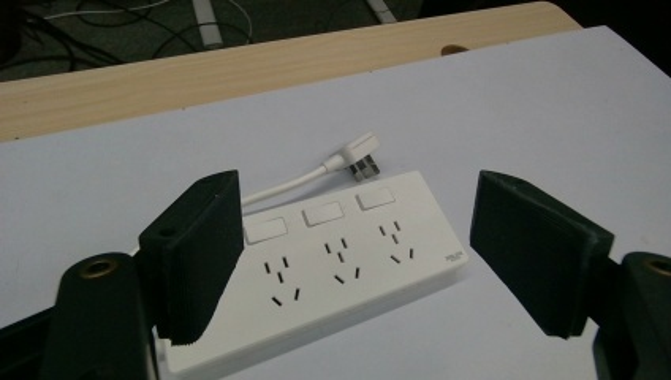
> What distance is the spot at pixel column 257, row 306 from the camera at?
0.219 m
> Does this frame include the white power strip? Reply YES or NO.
YES
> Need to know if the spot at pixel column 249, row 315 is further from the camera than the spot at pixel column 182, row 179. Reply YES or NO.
NO
